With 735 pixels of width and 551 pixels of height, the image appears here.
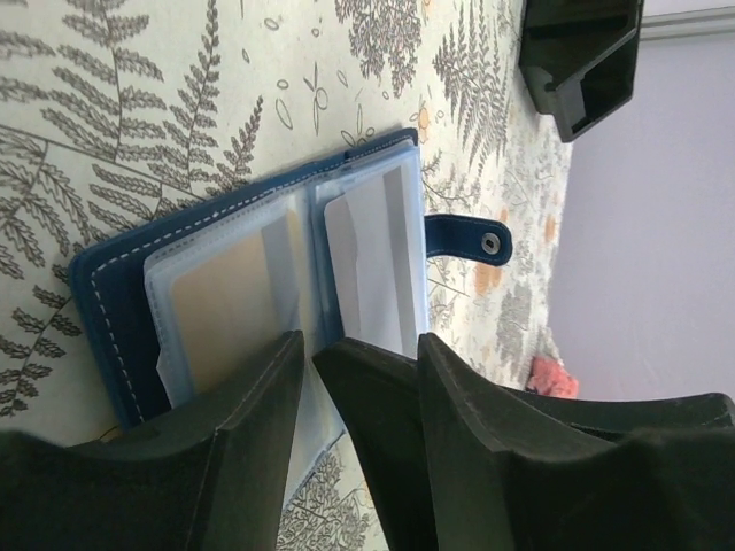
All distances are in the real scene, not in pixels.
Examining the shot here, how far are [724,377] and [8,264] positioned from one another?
0.762 metres

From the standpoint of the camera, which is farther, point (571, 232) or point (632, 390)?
point (571, 232)

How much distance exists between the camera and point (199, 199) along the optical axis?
0.392ft

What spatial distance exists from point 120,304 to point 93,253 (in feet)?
0.036

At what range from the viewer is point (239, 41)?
12.5cm

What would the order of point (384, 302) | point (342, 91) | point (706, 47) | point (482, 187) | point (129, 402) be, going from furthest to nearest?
point (706, 47) → point (482, 187) → point (384, 302) → point (342, 91) → point (129, 402)

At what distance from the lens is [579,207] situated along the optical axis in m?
0.745

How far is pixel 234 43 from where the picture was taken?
0.406 feet

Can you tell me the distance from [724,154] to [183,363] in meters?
0.800

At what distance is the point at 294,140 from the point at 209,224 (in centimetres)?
4.6

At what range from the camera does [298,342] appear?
0.138m

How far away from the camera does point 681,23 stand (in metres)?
0.721

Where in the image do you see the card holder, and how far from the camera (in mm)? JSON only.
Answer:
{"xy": [114, 321], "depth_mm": 97}

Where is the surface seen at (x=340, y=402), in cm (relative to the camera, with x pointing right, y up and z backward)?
(-0.9, -4.2, -16.3)

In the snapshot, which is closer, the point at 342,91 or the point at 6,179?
the point at 6,179

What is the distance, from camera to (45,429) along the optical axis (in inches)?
3.64

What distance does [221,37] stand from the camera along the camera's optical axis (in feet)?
0.392

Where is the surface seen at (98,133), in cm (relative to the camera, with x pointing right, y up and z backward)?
(-5.2, 2.7, -9.5)
